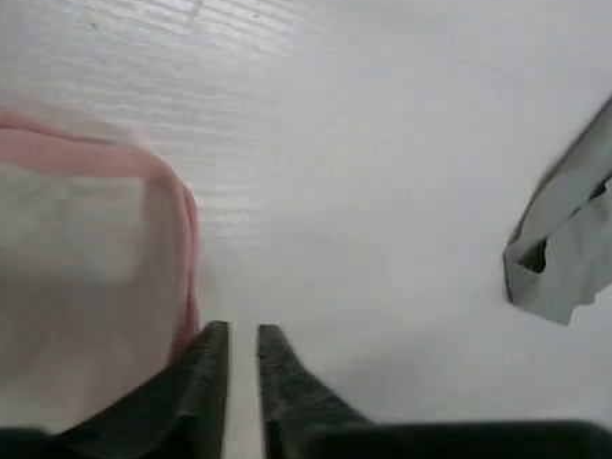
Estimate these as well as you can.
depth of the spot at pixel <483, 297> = 296 millimetres
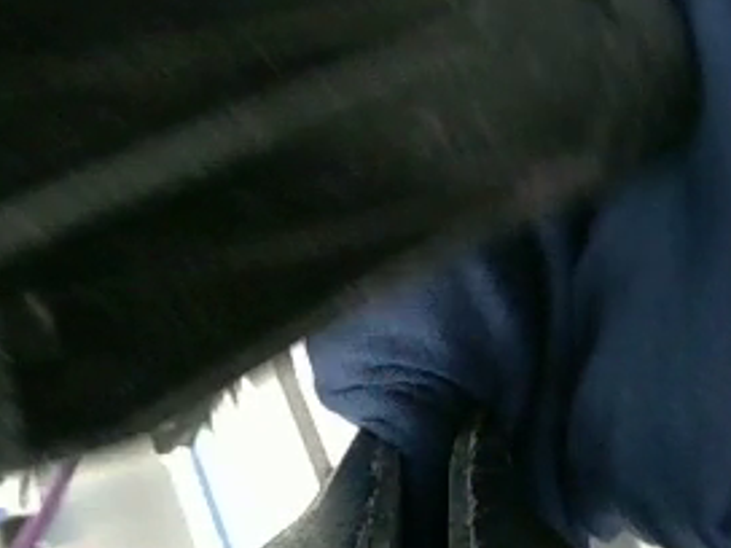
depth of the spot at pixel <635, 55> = 92 millimetres
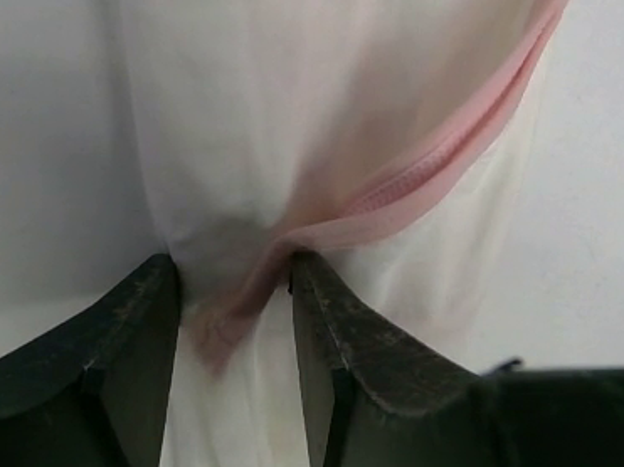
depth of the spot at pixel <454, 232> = 172 millimetres
